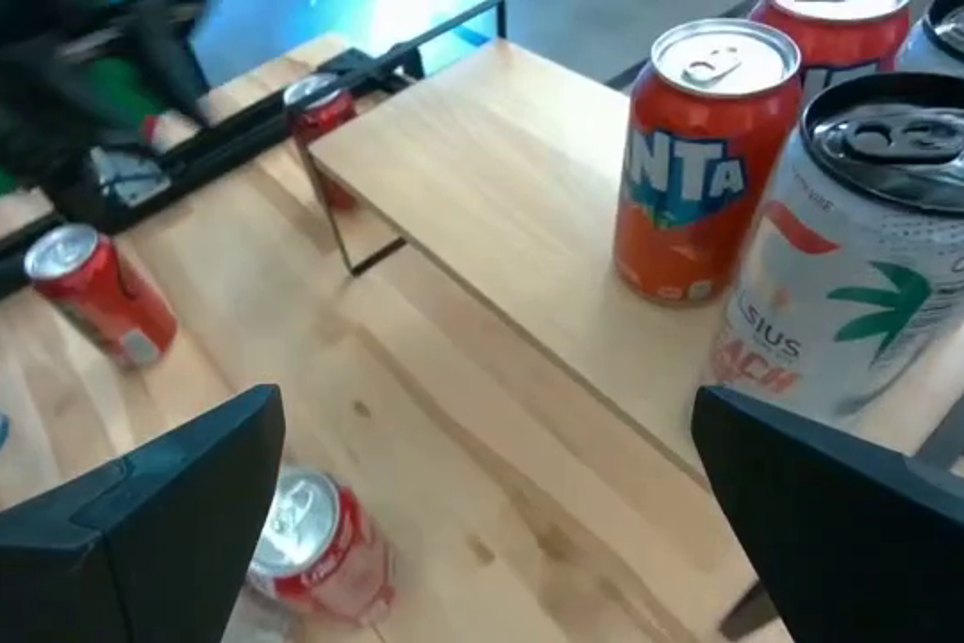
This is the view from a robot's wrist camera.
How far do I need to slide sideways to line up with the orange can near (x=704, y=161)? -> right: 91 mm
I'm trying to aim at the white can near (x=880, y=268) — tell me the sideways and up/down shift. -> right: 93 mm, up: 18 mm
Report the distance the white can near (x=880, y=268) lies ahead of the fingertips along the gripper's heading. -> 38 mm
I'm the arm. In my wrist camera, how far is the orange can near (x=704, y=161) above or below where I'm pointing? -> up: 33 mm
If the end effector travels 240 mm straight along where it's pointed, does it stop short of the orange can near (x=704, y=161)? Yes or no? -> no
